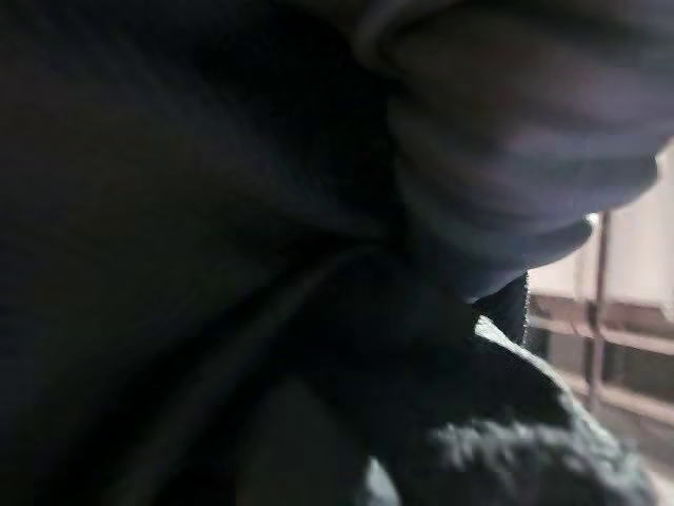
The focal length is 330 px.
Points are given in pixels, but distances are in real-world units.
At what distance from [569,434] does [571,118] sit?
2.39 inches

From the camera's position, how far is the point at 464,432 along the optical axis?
0.203 feet

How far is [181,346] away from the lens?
6.7 centimetres

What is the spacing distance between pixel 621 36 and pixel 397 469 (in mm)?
87

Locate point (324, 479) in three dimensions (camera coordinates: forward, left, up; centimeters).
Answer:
(6.0, 0.5, -3.6)

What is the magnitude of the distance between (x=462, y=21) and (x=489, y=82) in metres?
0.012

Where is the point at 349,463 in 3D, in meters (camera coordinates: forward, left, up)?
(0.061, 0.000, -0.034)

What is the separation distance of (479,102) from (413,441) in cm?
6.9

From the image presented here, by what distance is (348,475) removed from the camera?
0.061m

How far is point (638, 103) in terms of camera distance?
0.066m

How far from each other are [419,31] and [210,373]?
3.20 inches

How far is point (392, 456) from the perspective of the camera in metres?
0.062

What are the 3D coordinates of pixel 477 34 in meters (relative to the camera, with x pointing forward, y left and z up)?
(0.063, -0.024, 0.046)

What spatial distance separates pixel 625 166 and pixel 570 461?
0.066 m

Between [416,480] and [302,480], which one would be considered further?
[416,480]

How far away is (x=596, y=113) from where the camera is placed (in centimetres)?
6.7

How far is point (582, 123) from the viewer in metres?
0.068

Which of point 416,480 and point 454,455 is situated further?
point 416,480

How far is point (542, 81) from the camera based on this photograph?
0.063 metres

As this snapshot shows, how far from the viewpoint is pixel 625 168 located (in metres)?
0.078
